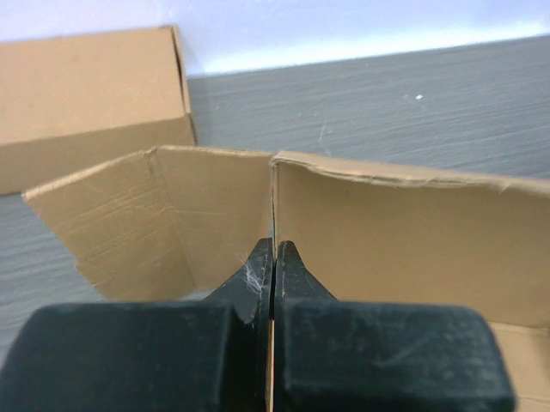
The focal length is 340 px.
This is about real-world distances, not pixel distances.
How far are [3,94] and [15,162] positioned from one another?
85mm

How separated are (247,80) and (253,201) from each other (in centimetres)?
33.7

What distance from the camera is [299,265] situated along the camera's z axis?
112 millimetres

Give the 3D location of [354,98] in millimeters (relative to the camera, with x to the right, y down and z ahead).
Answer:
(111, -153, 470)

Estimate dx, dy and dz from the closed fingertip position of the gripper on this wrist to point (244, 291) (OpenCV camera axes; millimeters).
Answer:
(-6, 5, -60)

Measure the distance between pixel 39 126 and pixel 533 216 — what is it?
43.1cm

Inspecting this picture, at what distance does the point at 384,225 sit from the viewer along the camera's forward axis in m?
0.222

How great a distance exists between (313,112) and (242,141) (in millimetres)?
108

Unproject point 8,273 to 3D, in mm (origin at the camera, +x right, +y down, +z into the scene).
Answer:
(-251, 62, 312)

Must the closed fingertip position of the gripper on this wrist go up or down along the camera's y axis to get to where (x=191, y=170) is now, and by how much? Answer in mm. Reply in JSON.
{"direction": "up", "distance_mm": 38}

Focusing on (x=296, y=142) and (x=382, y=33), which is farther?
(x=382, y=33)

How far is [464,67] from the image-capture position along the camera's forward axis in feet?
1.710

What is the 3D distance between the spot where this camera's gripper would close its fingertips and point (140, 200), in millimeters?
89

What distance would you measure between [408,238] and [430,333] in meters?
0.213

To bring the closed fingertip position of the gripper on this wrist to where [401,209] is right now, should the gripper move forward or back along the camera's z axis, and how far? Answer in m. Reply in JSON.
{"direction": "forward", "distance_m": 0.063}

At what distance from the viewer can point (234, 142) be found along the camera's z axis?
1.363 feet

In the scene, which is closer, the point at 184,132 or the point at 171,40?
the point at 184,132

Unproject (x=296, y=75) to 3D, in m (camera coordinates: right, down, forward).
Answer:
(0.032, -0.194, 0.495)

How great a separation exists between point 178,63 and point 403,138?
297 millimetres

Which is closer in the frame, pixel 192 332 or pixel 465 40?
pixel 192 332

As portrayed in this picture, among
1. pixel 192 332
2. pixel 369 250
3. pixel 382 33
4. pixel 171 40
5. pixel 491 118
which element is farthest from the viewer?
pixel 382 33

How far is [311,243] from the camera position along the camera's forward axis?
0.231 metres

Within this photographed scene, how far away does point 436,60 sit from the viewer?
52.9cm

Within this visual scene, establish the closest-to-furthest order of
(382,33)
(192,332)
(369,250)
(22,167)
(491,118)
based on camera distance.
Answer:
1. (192,332)
2. (369,250)
3. (22,167)
4. (491,118)
5. (382,33)

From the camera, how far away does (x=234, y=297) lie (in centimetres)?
8.5

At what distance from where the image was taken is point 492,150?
0.424m

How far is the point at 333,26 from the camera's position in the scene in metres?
0.499
